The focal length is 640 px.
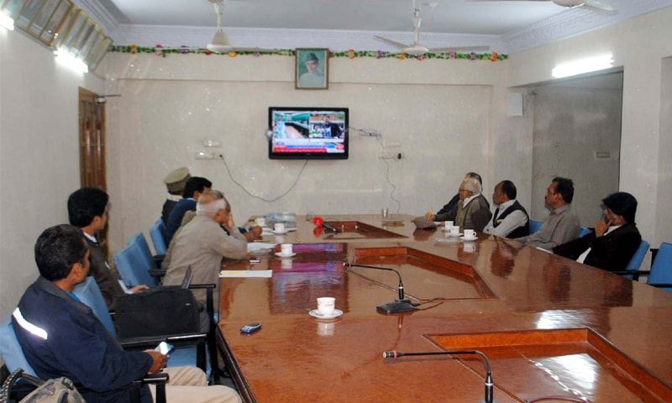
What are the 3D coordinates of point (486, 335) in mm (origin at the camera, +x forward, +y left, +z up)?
(2213, -519, -461)

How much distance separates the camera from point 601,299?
2777mm

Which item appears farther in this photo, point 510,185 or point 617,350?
point 510,185

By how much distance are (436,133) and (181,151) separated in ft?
10.5

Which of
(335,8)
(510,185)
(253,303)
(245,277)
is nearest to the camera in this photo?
(253,303)

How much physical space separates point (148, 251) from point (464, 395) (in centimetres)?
320

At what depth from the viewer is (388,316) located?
2.47m

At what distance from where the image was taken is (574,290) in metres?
2.96

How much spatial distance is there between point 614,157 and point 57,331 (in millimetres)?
7913

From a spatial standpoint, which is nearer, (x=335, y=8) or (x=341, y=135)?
(x=335, y=8)

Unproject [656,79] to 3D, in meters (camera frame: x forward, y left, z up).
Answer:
(5.53, -2.75, 1.05)

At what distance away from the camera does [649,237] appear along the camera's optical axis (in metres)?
5.65

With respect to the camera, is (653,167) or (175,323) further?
(653,167)

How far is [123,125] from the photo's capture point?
7.64 meters

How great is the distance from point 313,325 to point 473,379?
714 mm

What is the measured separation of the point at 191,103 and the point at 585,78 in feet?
14.9

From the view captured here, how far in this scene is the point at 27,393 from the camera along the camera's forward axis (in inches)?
82.4

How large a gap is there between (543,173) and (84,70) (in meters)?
5.63

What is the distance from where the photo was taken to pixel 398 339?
2.15 metres

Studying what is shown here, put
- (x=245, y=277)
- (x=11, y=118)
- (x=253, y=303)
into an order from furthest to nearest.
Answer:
(x=11, y=118) > (x=245, y=277) > (x=253, y=303)

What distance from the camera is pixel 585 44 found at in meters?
6.54

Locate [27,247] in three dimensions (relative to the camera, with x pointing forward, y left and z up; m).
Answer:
(4.58, 2.20, -0.33)

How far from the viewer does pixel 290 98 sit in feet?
25.8
